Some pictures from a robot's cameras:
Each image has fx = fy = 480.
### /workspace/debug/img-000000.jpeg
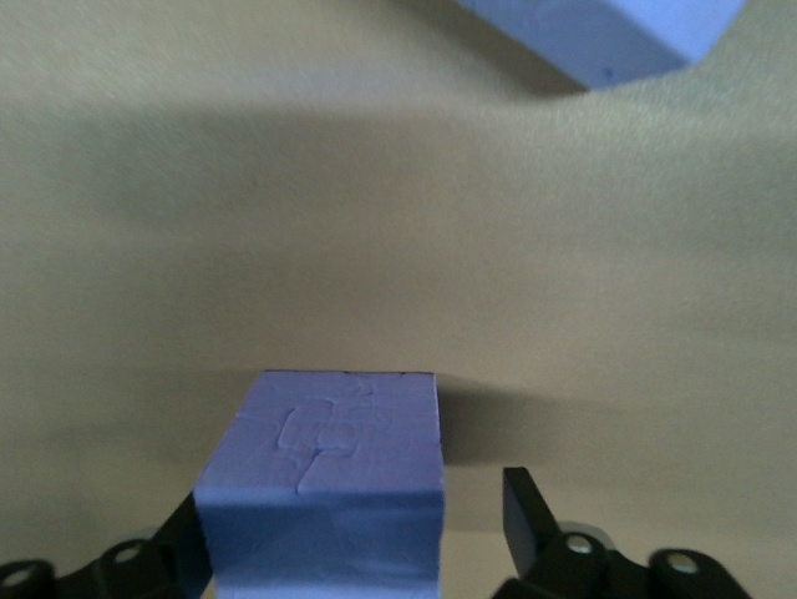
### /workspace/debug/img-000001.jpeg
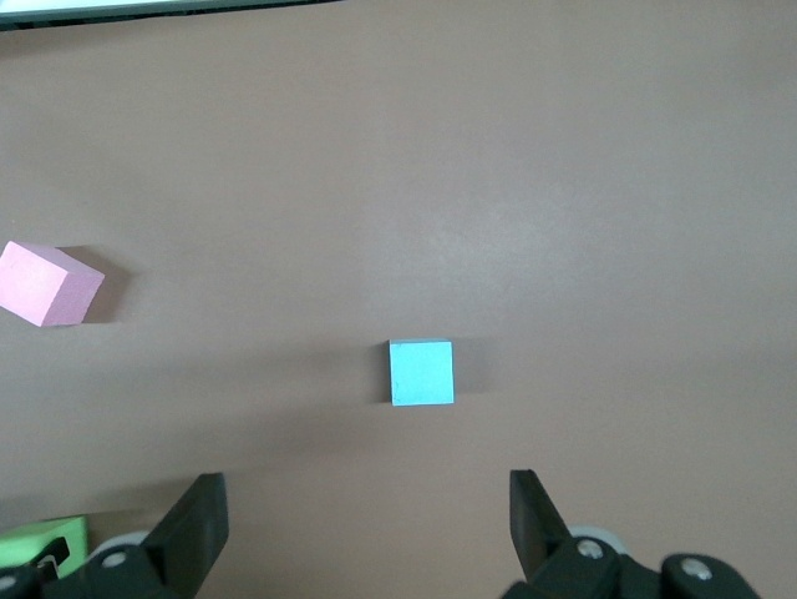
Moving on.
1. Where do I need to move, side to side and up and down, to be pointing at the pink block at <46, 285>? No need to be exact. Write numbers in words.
thirty-two centimetres to the left; four centimetres up
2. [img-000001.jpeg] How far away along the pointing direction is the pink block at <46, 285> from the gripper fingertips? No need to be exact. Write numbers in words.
thirty centimetres
